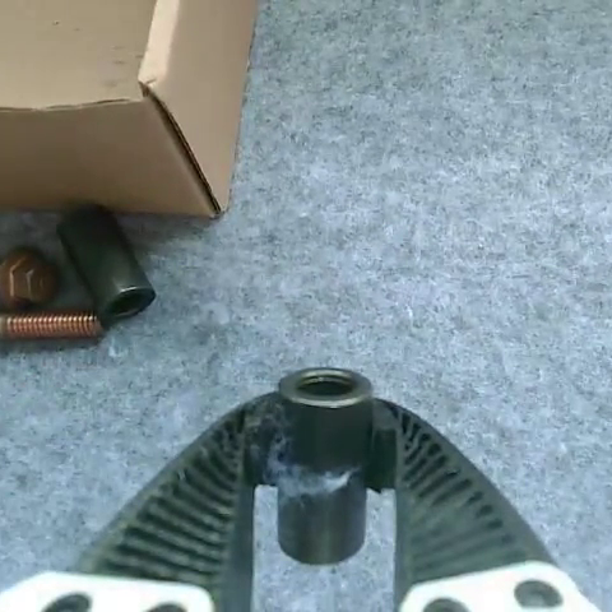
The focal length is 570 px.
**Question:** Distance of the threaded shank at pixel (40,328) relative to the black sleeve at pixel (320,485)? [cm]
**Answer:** 12.5 centimetres

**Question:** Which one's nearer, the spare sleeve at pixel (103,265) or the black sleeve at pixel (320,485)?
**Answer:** The black sleeve

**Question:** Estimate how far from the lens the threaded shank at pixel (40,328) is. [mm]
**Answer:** 182 millimetres

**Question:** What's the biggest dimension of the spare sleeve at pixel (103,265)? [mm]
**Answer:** 38 millimetres

